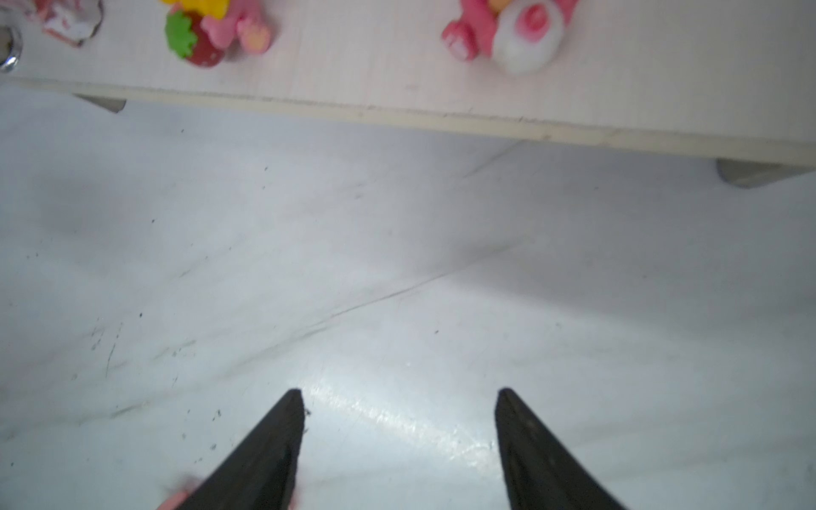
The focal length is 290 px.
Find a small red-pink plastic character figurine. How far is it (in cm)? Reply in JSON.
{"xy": [514, 30], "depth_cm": 9.5}
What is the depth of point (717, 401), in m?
0.144
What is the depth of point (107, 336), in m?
0.252
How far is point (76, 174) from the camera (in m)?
0.272
